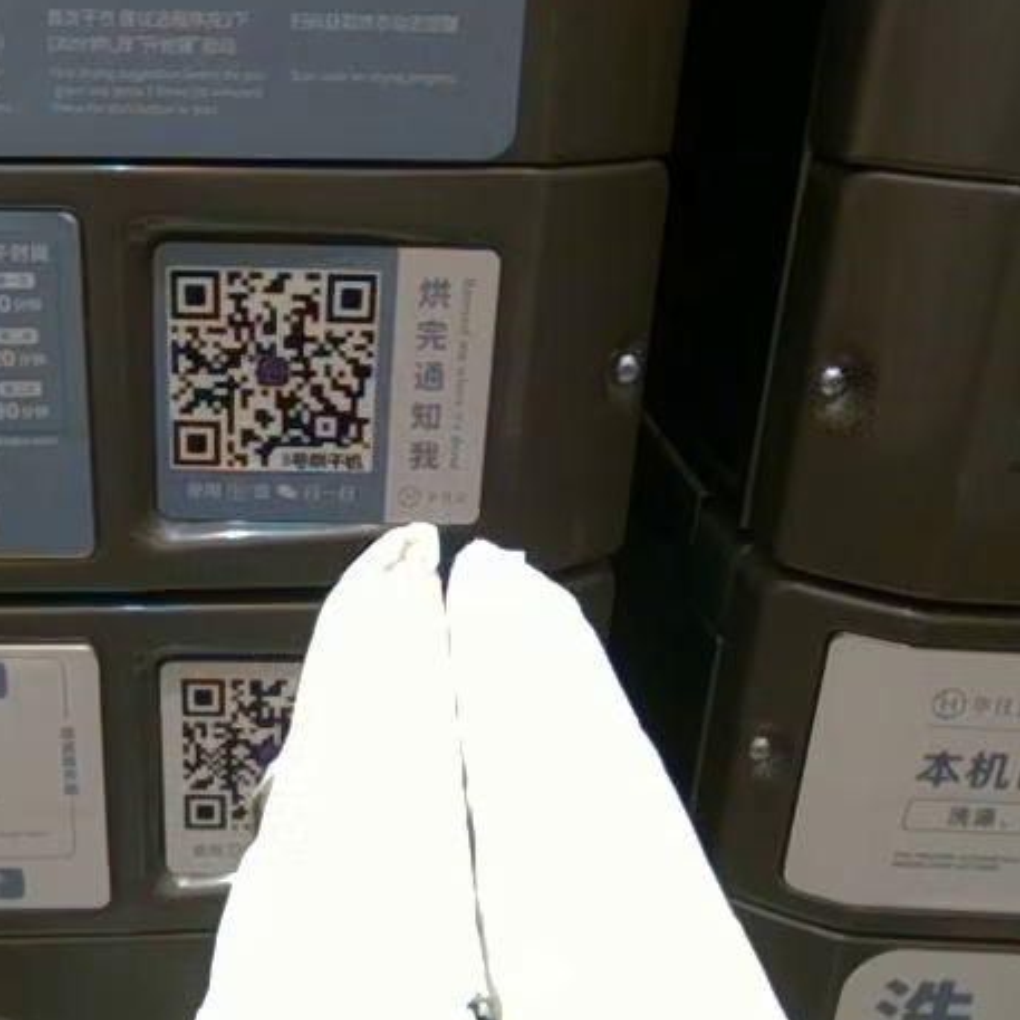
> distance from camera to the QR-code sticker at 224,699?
Somewhere near 489 millimeters.
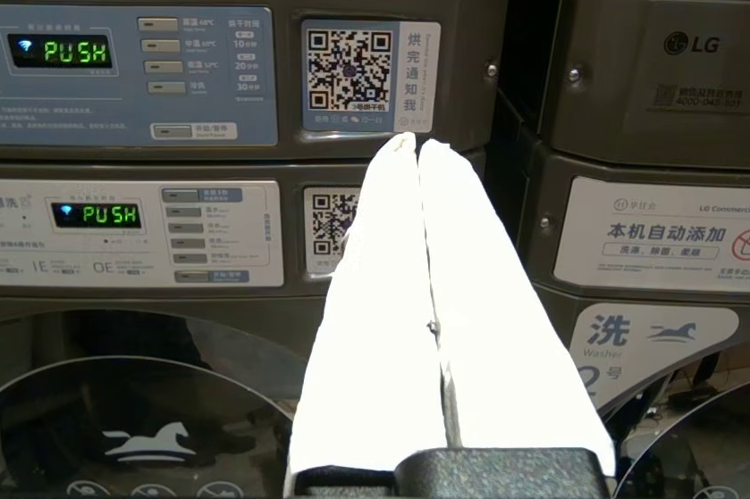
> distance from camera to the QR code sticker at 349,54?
Somewhere near 430 millimeters.
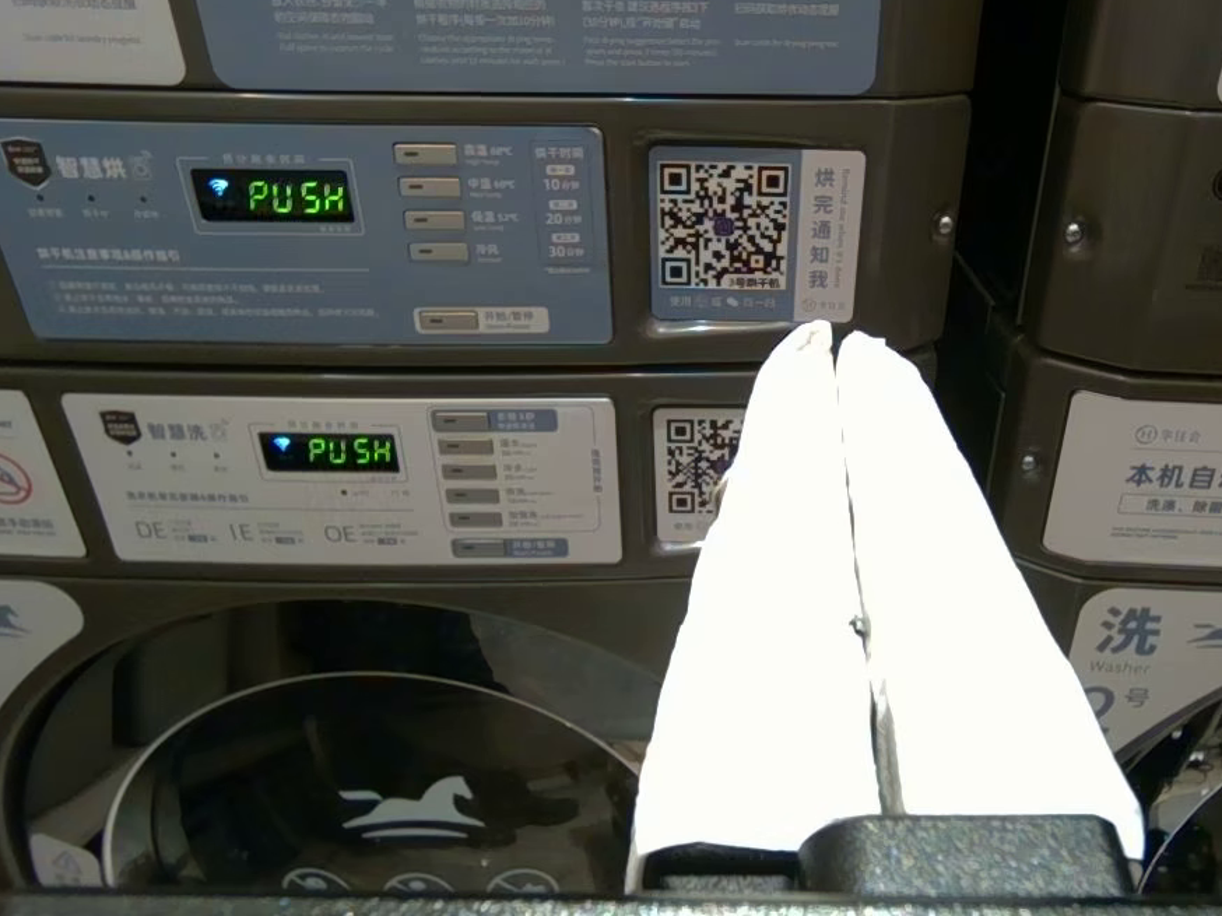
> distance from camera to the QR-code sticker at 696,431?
Somewhere near 490 millimeters.
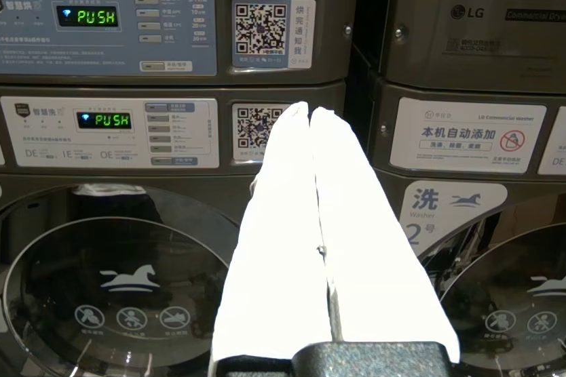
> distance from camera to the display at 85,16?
Somewhere near 525 millimeters.
